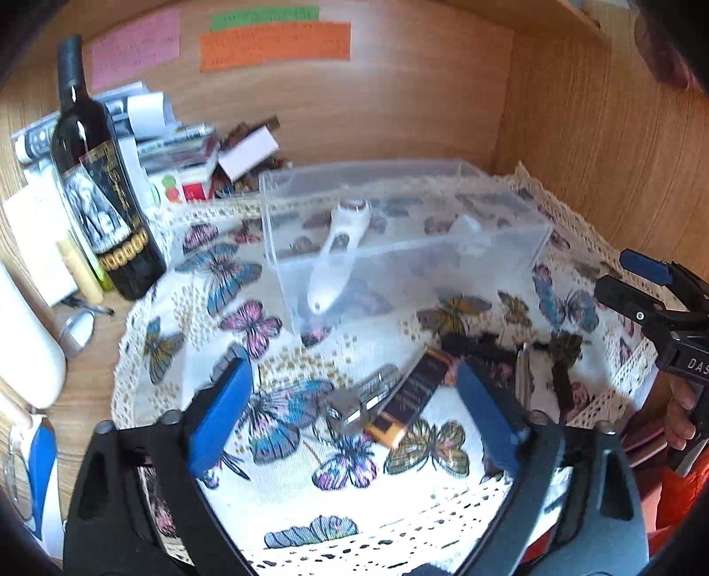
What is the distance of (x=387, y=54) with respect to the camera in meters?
0.29

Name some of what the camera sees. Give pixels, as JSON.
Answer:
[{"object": "bench", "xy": [88, 363]}]

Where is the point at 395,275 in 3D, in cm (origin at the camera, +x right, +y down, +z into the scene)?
(2.8, -0.7, 18.6)

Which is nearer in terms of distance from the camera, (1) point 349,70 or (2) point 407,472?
(2) point 407,472

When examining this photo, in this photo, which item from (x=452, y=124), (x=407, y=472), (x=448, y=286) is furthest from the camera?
(x=452, y=124)

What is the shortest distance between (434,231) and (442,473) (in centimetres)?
25.8

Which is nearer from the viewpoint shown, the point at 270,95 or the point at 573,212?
the point at 270,95

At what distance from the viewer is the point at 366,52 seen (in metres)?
0.28

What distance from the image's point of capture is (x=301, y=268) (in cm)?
15.5

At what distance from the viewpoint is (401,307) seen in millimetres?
218

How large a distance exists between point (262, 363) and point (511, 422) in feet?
0.53

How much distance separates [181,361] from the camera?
0.17 meters

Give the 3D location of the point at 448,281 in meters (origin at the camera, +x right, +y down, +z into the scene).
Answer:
(0.077, -0.004, 0.214)

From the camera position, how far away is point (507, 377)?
17.8cm

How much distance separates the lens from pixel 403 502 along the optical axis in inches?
4.61

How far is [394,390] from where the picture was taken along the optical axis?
16.8 centimetres

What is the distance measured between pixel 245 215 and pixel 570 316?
1.247 ft

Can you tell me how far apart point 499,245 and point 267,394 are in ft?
0.69
